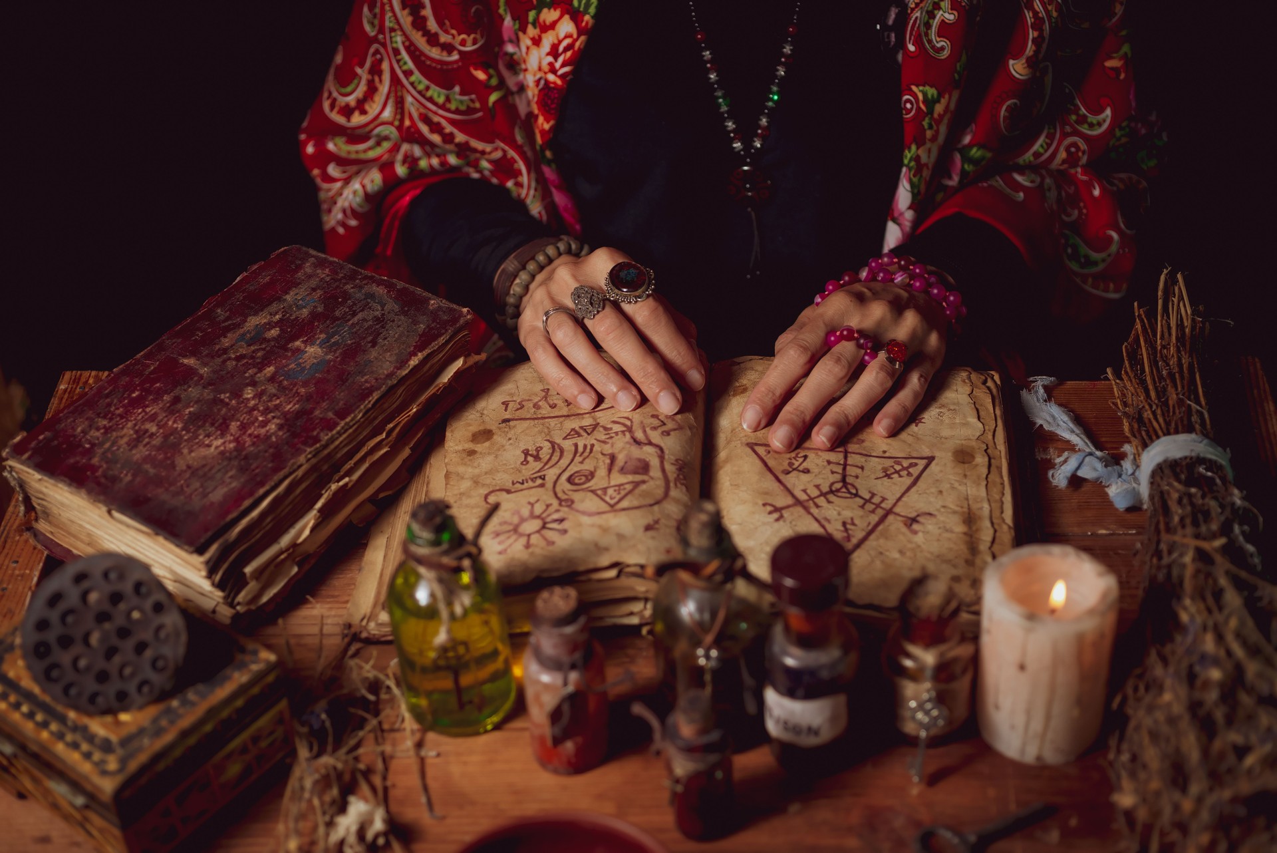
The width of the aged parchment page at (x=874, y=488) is 17.4 cm.
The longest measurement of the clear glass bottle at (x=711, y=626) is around 11.7 cm.
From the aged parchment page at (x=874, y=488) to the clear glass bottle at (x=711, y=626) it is 17.8 cm.
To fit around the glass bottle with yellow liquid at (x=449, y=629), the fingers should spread 5.5 cm.
